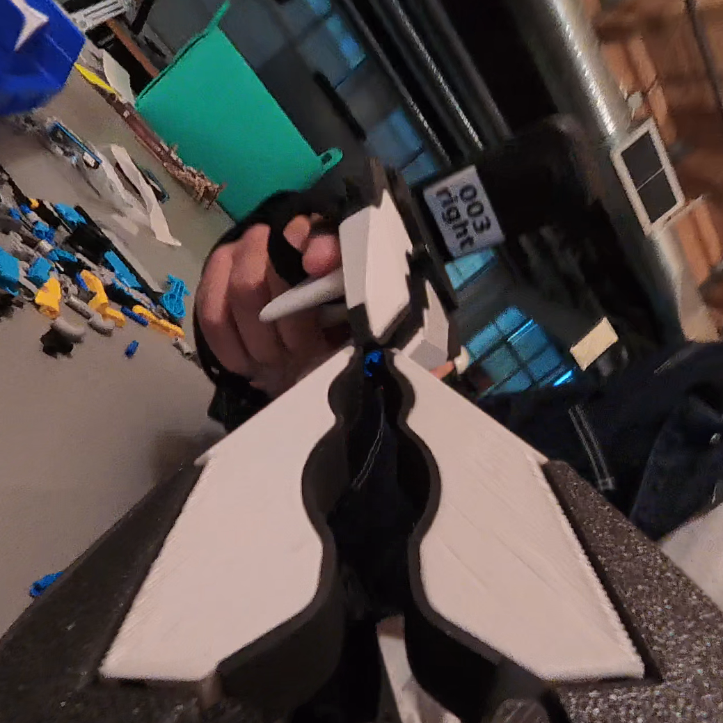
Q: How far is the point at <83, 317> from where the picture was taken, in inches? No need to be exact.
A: 15in
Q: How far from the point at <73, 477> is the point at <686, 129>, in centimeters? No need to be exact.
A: 499cm
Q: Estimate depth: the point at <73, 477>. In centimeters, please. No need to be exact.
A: 26cm
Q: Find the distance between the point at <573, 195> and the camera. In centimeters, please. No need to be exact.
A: 26cm
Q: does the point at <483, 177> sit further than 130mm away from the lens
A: yes
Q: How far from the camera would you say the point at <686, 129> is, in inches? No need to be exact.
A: 165in
